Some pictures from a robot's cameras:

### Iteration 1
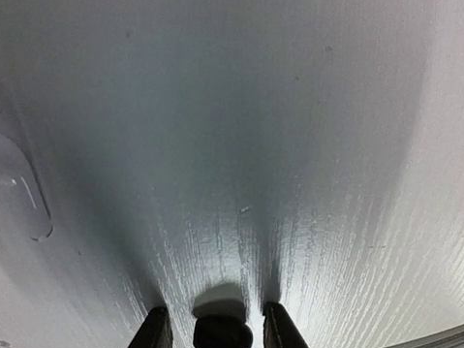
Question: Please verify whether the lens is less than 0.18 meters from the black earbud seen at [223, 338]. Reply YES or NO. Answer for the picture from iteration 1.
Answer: YES.


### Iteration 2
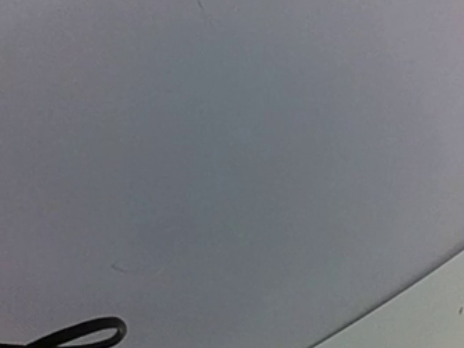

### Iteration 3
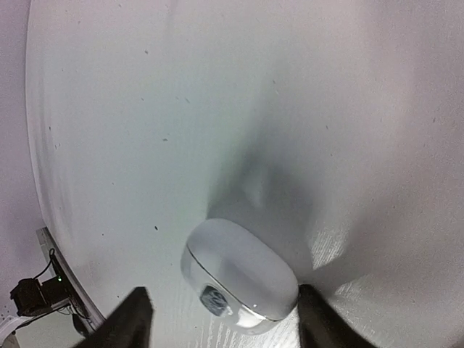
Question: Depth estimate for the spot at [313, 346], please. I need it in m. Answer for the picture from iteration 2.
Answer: Approx. 0.601 meters.

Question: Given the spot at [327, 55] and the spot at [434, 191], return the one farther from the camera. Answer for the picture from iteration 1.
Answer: The spot at [434, 191].

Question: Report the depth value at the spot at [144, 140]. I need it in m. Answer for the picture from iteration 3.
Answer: Approx. 0.138 meters.

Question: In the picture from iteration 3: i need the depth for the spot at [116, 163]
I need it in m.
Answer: Approx. 0.168 meters.

